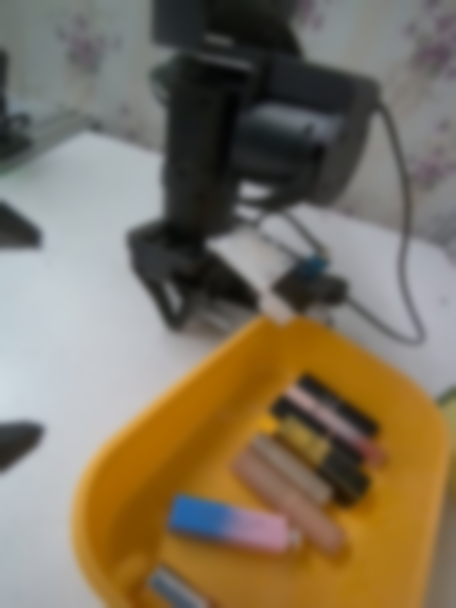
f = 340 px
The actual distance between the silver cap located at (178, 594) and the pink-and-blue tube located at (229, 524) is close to 5 centimetres.
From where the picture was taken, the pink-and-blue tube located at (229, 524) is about 20 centimetres away.
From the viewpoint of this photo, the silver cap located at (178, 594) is 17 centimetres away.
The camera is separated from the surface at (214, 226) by 28 centimetres.
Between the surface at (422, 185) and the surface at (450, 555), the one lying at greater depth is the surface at (422, 185).
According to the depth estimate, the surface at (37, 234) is 9 centimetres from the camera.
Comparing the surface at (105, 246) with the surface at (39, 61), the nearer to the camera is the surface at (105, 246).
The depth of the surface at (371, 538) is 23 centimetres.
